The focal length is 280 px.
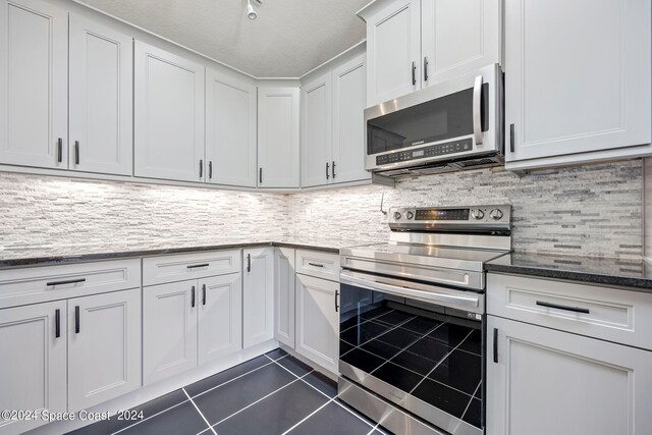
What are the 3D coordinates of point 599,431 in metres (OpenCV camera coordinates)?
(0.98, 0.77, 0.99)

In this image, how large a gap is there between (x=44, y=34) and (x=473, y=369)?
2995 mm

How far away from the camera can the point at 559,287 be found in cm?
105

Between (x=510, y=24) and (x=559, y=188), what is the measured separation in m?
0.88

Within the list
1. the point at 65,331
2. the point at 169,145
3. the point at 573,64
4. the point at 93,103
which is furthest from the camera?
the point at 169,145

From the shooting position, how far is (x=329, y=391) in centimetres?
193

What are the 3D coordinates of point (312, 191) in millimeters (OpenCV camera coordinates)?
(-138, -267, 2770)

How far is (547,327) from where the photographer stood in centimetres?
108

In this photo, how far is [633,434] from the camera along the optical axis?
36.8 inches

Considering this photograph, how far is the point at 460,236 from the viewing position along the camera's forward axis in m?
1.78

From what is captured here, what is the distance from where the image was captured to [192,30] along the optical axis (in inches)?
80.0

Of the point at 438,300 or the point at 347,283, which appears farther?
the point at 347,283

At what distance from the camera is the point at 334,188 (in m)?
2.62

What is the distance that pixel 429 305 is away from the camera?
54.2 inches

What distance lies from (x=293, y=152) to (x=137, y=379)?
2119mm

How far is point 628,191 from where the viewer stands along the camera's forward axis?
51.4 inches

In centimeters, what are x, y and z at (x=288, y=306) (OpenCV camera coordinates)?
(-32, 75, 233)

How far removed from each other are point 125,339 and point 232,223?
136 cm

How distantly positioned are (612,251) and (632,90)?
2.42 feet

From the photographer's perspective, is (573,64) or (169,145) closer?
(573,64)

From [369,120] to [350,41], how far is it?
2.66ft

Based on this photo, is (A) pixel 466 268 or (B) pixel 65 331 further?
(B) pixel 65 331

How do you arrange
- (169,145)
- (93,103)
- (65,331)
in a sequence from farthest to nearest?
1. (169,145)
2. (93,103)
3. (65,331)
